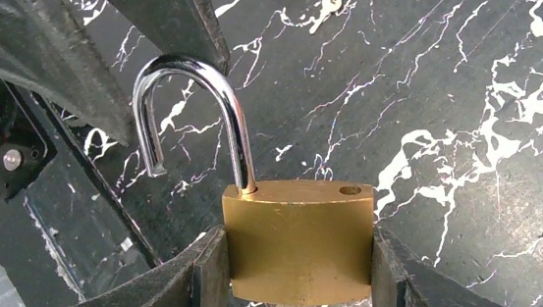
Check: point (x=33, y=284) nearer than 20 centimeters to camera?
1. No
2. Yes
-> 1
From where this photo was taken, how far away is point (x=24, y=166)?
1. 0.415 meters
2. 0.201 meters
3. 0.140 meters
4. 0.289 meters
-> 1
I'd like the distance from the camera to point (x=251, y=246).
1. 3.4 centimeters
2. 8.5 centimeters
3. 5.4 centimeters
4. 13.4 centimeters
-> 4
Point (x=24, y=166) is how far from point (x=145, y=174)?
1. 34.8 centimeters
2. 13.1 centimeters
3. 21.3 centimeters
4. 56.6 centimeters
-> 2
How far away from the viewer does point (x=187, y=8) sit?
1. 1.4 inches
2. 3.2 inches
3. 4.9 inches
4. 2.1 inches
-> 3
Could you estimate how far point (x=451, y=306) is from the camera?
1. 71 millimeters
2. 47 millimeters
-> 1
